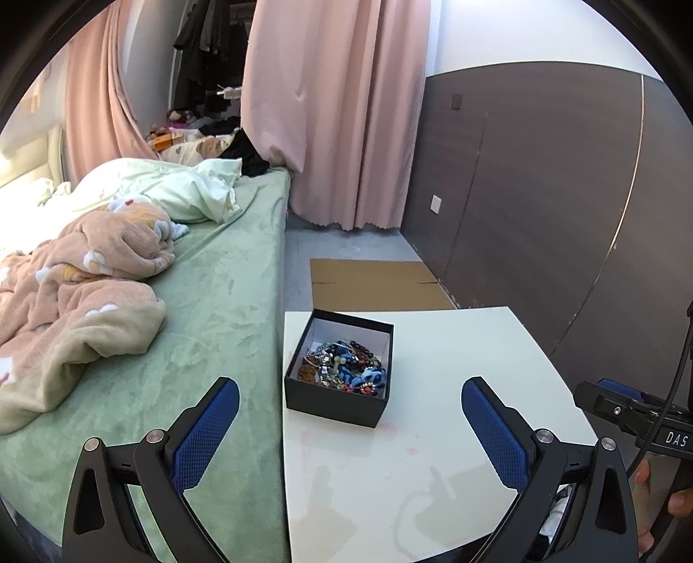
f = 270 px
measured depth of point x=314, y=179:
1514 millimeters.
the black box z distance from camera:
250 millimeters.
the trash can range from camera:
Trash can not found.
